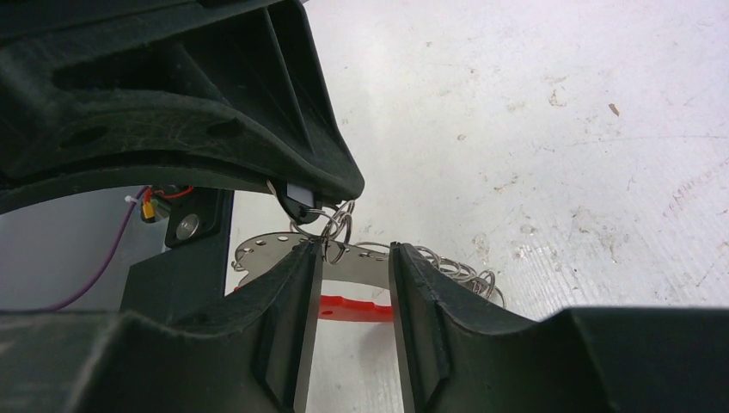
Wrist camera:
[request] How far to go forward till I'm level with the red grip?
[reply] Approximately 1.0 centimeters.
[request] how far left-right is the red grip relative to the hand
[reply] 0.9 centimeters left.
